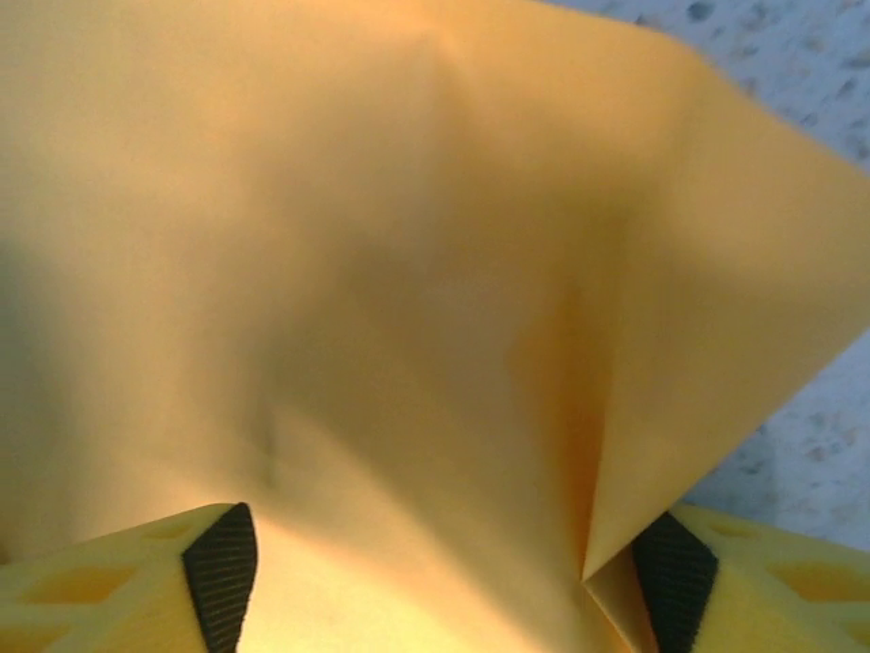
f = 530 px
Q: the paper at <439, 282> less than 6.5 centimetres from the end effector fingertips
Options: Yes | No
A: Yes
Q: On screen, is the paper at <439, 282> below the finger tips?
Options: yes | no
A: no
